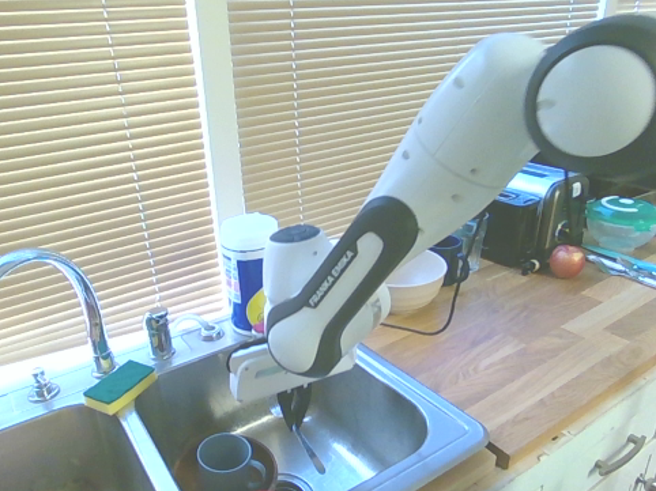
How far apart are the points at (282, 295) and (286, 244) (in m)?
0.07
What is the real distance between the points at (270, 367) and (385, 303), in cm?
20.4
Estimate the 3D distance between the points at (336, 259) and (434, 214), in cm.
10.5
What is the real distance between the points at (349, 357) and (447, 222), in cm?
37.5
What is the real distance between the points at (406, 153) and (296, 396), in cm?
45.5
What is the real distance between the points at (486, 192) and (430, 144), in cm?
6.6
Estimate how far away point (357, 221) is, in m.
0.52
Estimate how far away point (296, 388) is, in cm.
81.6
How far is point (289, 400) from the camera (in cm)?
82.1
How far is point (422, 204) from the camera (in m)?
0.50
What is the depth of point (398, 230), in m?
0.50
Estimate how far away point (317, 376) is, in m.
0.61
